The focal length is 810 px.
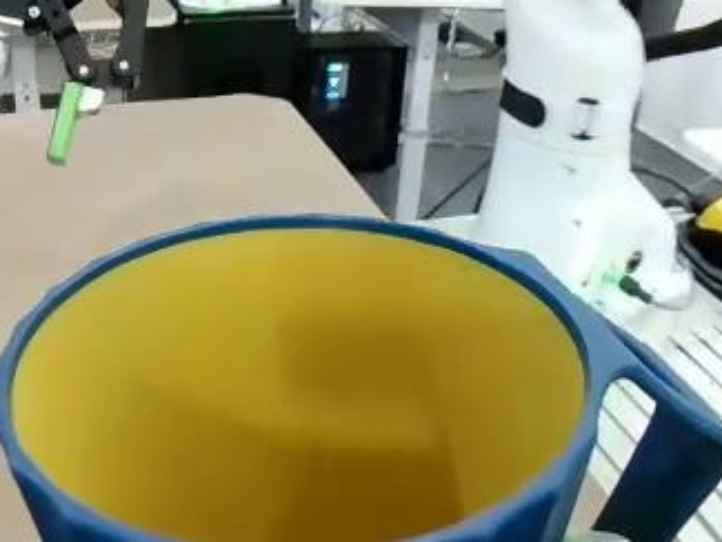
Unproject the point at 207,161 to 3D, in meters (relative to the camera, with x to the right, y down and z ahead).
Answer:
(-0.114, -0.082, 0.590)

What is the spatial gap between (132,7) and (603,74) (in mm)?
372

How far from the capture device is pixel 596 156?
613 millimetres

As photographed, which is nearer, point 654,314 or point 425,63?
point 654,314

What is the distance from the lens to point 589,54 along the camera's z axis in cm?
58.3

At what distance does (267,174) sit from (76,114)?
22.6 centimetres

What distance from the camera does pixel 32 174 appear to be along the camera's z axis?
0.551 meters

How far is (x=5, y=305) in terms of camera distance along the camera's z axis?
406 millimetres

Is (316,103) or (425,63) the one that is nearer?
(425,63)

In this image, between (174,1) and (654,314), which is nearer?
(654,314)

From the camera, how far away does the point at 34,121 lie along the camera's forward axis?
640 mm

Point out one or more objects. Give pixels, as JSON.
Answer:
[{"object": "mug", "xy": [305, 460]}]

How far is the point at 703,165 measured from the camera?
96.1cm

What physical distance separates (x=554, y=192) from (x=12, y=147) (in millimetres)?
432

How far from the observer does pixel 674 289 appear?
678 millimetres

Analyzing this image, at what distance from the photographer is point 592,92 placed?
1.933ft

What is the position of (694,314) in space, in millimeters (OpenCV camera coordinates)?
(311, 41, 707)

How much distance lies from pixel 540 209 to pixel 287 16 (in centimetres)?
115.6
